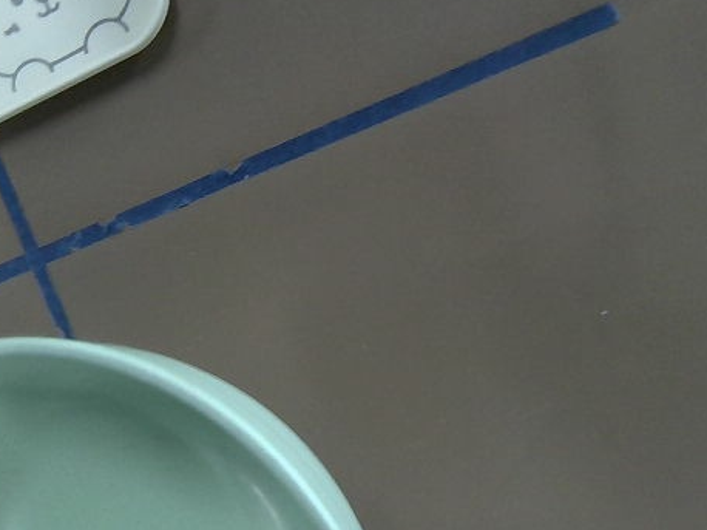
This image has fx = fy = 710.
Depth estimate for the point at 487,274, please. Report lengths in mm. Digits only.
343
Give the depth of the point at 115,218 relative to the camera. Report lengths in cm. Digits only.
38.3
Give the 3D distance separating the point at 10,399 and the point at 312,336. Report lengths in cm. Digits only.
19.6
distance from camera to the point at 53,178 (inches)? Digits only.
15.2
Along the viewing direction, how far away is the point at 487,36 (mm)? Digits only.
325
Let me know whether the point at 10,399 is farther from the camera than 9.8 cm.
yes
